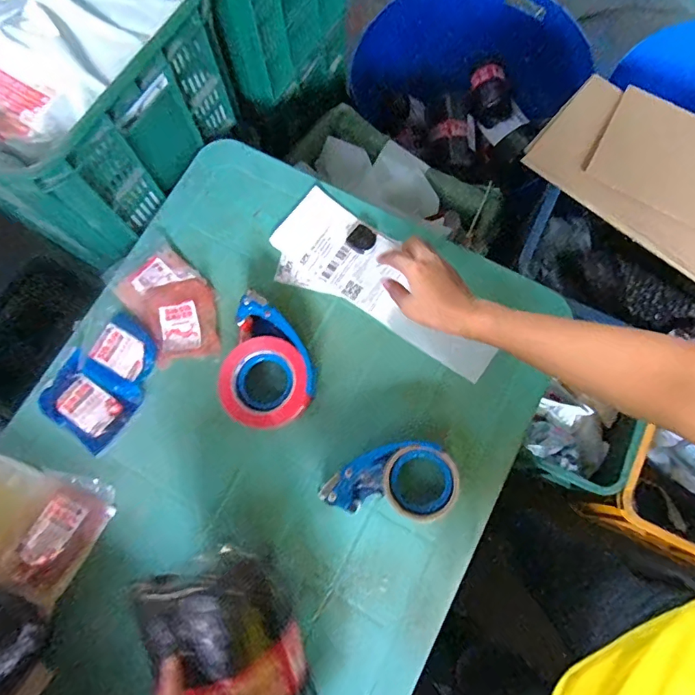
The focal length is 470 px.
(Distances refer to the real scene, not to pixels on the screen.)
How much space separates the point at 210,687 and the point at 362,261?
1.607 ft

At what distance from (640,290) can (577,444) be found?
1.415ft

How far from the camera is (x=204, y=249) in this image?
0.66 metres

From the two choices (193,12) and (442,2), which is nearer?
(193,12)

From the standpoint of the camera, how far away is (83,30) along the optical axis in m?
0.59

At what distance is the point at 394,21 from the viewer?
116.4 centimetres

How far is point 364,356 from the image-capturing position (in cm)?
61.3

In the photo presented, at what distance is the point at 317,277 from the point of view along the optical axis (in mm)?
645

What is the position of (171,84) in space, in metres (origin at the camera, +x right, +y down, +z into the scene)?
(-0.226, -0.339, 0.598)

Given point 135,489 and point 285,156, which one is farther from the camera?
point 285,156

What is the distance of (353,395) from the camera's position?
1.986 feet

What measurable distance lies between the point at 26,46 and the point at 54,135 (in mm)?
119

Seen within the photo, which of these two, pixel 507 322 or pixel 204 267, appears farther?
pixel 204 267

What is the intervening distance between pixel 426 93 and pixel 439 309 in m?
1.02

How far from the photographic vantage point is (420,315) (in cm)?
51.4

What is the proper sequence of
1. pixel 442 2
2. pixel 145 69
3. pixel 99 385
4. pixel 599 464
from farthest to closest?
pixel 442 2
pixel 599 464
pixel 99 385
pixel 145 69

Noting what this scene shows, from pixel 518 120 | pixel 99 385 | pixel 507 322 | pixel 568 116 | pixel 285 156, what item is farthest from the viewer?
pixel 518 120

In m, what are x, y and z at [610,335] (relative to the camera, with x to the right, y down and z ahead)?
(0.229, -0.010, 0.400)

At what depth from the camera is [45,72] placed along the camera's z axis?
57.1 cm

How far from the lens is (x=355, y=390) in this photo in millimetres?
607

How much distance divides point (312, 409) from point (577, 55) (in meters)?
1.09

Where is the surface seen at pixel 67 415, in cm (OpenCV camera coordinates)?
(-35.6, 8.7, 60.1)

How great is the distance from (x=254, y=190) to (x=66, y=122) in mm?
237
